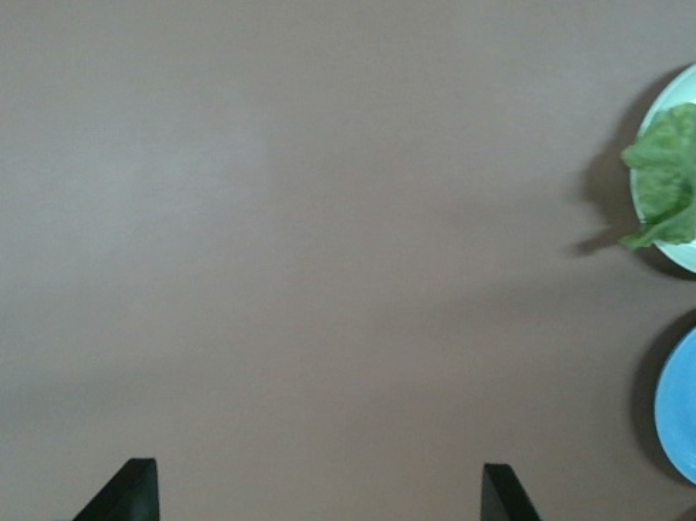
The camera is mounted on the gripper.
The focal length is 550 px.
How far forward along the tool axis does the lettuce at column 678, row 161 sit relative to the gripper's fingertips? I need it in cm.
Around 31.3 cm forward.
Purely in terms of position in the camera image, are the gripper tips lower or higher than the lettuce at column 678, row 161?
The gripper tips are lower in the camera image.
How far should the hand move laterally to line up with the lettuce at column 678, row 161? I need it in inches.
It's 11.2 in to the right.
